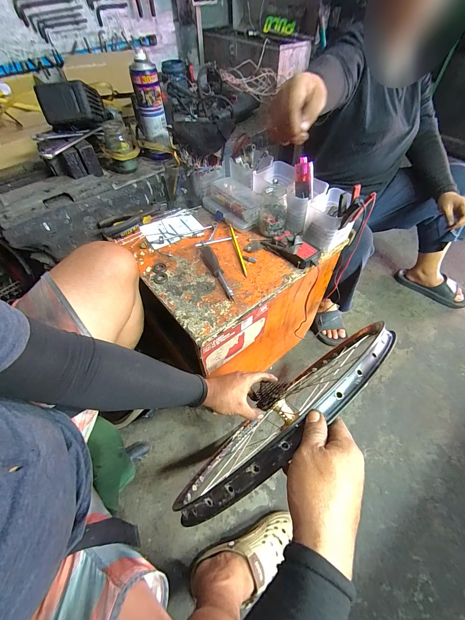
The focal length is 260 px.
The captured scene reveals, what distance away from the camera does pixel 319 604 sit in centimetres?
19.4

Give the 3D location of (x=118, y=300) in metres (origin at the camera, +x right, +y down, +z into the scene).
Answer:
(-0.212, -0.017, 0.488)

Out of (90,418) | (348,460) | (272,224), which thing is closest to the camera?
(348,460)

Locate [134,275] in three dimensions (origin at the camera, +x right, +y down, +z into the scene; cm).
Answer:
(-19.1, -6.6, 51.1)

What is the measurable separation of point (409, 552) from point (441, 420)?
384 millimetres

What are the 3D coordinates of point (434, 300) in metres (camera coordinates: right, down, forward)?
(0.865, -0.043, 1.120)

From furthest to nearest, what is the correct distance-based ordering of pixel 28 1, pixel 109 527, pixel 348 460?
pixel 28 1 > pixel 109 527 > pixel 348 460

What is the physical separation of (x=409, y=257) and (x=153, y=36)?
1.475 metres

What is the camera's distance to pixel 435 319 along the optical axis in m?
1.066

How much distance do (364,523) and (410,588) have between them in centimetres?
14.0

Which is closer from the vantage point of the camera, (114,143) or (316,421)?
(316,421)

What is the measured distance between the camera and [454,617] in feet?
1.958

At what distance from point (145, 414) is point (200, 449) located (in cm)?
21.1

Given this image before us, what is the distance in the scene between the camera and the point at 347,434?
0.299 m

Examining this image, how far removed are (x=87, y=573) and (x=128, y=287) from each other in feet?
1.347

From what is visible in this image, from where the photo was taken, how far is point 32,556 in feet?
0.884

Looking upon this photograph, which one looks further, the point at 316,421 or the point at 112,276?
the point at 112,276

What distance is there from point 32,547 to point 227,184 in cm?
76.2

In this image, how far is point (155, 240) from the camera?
0.646 meters

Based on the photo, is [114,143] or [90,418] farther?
[114,143]

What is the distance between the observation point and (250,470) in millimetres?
335

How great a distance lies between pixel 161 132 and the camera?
67.4 centimetres

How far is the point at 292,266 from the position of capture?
1.929 ft
